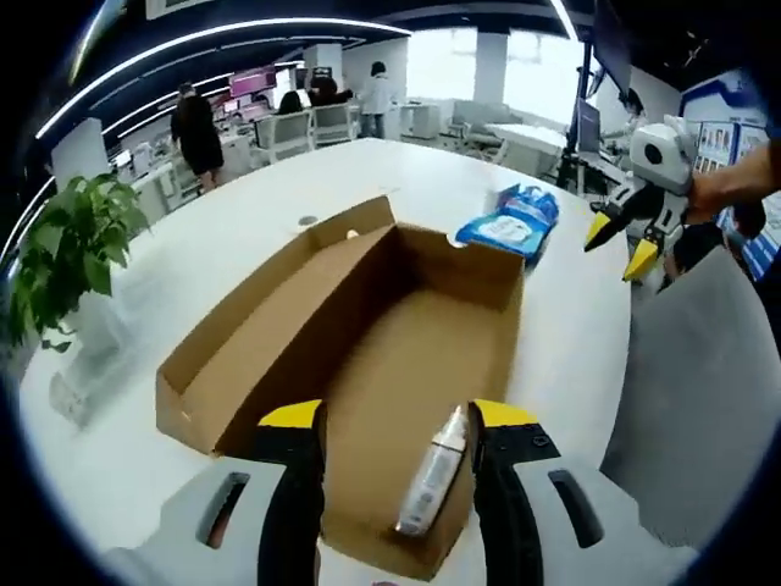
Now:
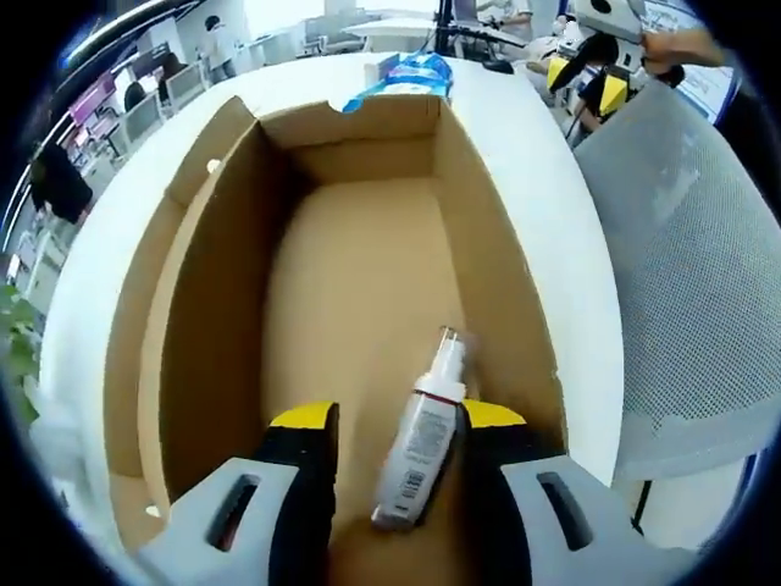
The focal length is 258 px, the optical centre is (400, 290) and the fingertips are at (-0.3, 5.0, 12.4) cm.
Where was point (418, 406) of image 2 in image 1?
[435, 453]
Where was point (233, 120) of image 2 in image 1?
[378, 212]
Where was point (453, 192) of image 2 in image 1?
[504, 335]
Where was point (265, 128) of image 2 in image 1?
[398, 232]
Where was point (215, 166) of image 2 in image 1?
[353, 236]
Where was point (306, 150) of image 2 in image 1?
[421, 258]
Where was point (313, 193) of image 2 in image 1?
[414, 290]
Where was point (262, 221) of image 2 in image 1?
[371, 295]
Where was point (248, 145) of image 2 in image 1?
[382, 244]
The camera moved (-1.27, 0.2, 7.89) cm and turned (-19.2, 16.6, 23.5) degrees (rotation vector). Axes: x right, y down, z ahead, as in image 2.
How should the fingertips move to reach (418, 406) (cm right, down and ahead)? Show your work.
Match in image 1: (435, 453)
Lens distortion: too large to triangulate
Estimated depth ≈ 12.3 cm
Right of the camera ≈ 0.9 cm
Down from the camera ≈ 6.0 cm
From the fingertips = (right, down, depth) - fingertips = (0.9, 6.0, 12.3) - (-0.3, 5.0, 12.4) = (1.2, 1.0, -0.1) cm
Would closing now pinch that exact spot? yes
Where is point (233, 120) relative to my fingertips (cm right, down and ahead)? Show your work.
Match in image 1: (378, 212)
Lens distortion: too large to triangulate
Estimated depth ≈ 15.3 cm
Right of the camera ≈ -14.6 cm
Down from the camera ≈ -14.8 cm
From the fingertips = (right, down, depth) - fingertips = (-14.6, -14.8, 15.3) - (-0.3, 5.0, 12.4) = (-14.3, -19.8, 2.9) cm
Would closing now pinch that exact spot? no
